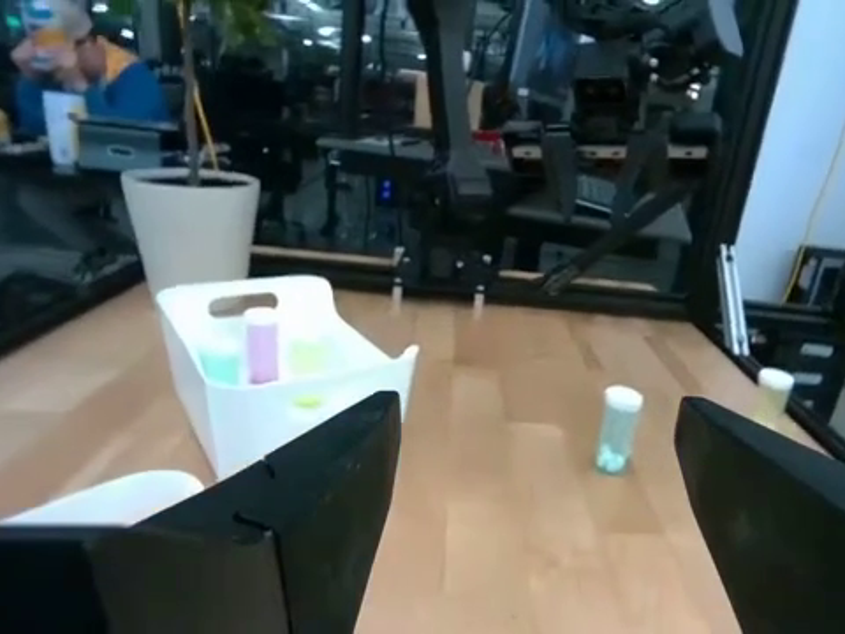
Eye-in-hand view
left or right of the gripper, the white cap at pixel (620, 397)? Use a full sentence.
Measured against the claw, the white cap at pixel (620, 397) lies right.
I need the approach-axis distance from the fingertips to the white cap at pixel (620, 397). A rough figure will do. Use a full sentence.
Looking down the gripper's axis, the fingertips are behind the white cap at pixel (620, 397) by 0.27m.
